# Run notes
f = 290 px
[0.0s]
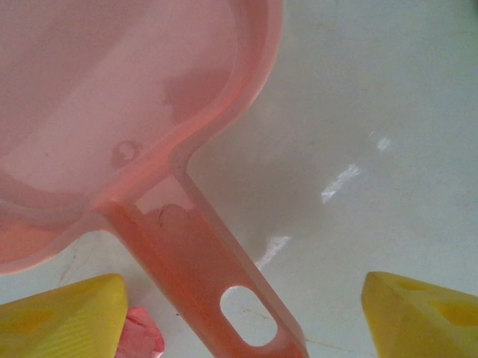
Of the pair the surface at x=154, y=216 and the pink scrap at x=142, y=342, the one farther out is the pink scrap at x=142, y=342.
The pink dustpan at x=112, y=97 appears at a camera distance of eleven centimetres.
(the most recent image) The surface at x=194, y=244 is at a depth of nine centimetres.
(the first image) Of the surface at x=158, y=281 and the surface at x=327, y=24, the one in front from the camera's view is the surface at x=158, y=281.
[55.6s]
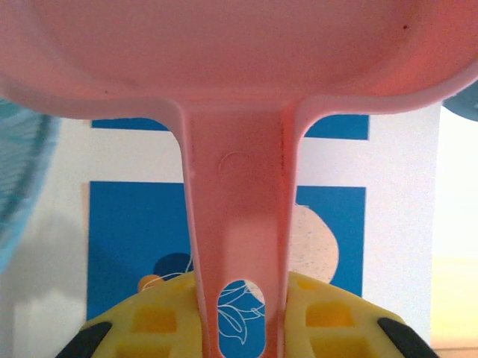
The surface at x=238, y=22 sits nine centimetres from the camera.
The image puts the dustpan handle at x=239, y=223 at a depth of seven centimetres.
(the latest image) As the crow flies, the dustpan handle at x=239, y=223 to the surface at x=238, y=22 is six centimetres.
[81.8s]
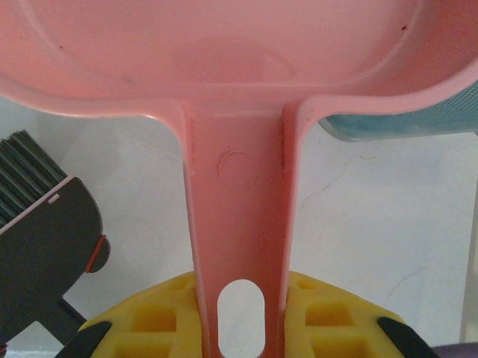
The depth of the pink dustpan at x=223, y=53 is nine centimetres.
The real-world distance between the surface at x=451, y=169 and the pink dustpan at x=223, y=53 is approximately seventy-seven centimetres.
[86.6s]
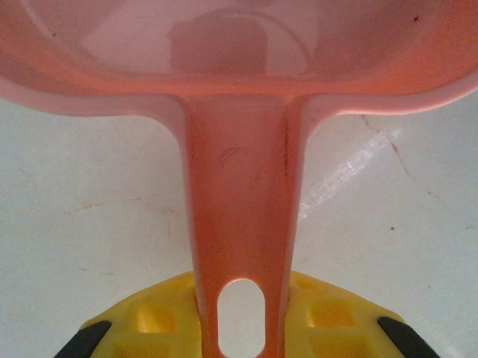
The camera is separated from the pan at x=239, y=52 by nine centimetres.
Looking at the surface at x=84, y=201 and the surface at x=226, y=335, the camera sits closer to the surface at x=84, y=201.
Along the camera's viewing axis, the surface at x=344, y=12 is nine centimetres out.
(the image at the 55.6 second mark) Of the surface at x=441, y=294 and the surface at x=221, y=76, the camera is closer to the surface at x=221, y=76.
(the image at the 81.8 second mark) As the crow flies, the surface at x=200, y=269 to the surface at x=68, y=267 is eighteen centimetres.
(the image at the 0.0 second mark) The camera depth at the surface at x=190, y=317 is nine centimetres.
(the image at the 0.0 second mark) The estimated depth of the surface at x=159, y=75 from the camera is eleven centimetres.
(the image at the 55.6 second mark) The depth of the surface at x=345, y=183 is sixty-eight centimetres.
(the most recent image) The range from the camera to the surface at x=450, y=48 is eight centimetres.
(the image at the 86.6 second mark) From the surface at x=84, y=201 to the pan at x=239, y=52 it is seven centimetres.
